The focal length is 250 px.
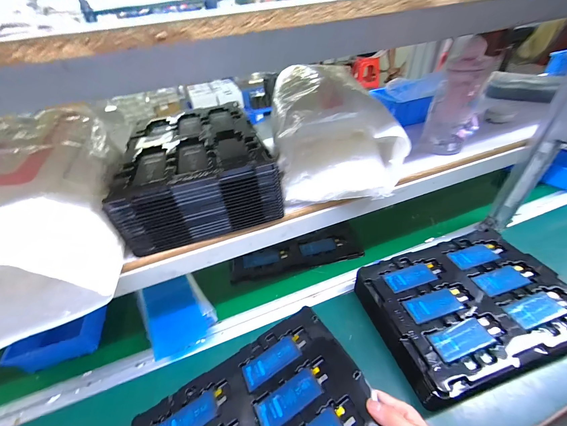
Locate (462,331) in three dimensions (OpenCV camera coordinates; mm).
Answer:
(285, 189, 407)

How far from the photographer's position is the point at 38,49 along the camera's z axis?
0.596ft

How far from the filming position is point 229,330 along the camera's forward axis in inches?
20.53

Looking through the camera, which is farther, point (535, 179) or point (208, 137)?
point (535, 179)

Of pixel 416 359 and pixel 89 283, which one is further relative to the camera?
pixel 416 359

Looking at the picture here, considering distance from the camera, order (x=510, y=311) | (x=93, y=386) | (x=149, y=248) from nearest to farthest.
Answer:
(x=149, y=248)
(x=510, y=311)
(x=93, y=386)

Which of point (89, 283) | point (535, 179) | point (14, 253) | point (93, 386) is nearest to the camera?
point (14, 253)

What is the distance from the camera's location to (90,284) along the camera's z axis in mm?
299

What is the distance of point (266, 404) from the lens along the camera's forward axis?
37.1 centimetres

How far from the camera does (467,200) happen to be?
0.656 metres

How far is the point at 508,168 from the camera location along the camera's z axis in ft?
1.871

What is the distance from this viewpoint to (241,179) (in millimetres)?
352

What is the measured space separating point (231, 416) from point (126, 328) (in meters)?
0.378

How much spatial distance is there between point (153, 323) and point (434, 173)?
0.613 meters

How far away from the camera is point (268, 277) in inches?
24.16

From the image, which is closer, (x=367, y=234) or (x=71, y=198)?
(x=71, y=198)

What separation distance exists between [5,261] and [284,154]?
337 millimetres

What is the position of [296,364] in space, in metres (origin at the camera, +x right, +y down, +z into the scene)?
(0.021, 0.240, 0.404)

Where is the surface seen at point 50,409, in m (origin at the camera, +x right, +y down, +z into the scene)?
(-0.400, 0.336, 0.438)

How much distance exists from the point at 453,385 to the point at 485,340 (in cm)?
9.2

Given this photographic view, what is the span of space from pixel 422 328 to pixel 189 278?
1.542ft

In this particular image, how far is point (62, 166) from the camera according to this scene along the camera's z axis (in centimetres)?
32.5

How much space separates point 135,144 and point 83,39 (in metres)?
0.293
